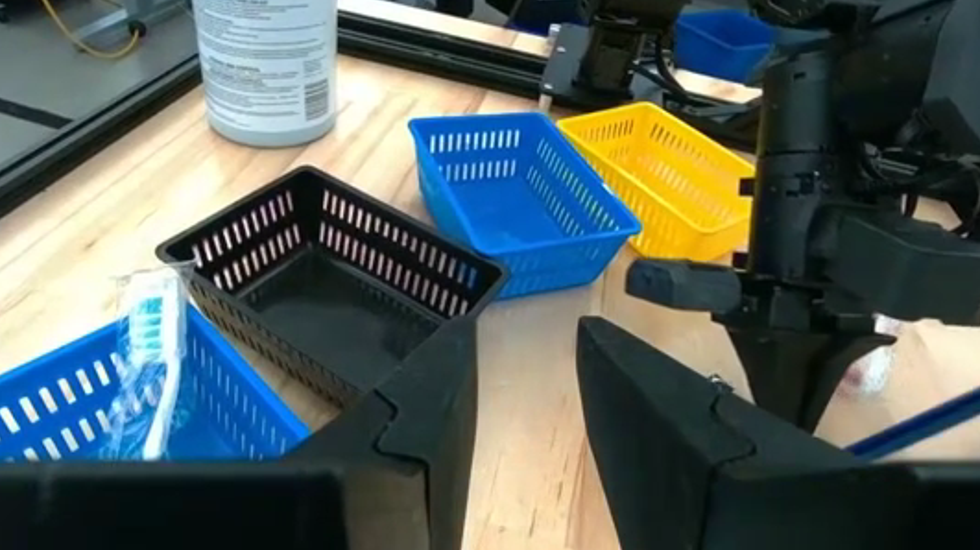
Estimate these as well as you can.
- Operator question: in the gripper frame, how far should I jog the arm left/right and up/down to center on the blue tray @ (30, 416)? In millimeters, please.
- 194 mm to the left, 94 mm down
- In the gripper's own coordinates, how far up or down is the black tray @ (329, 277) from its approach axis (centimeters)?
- 9.5 cm down
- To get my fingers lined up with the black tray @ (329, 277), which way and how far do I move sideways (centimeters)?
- 10.4 cm to the left
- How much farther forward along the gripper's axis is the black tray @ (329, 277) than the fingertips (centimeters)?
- 25.4 cm
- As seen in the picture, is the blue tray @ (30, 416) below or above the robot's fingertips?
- below
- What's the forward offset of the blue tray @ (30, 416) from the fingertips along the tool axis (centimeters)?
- 10.7 cm
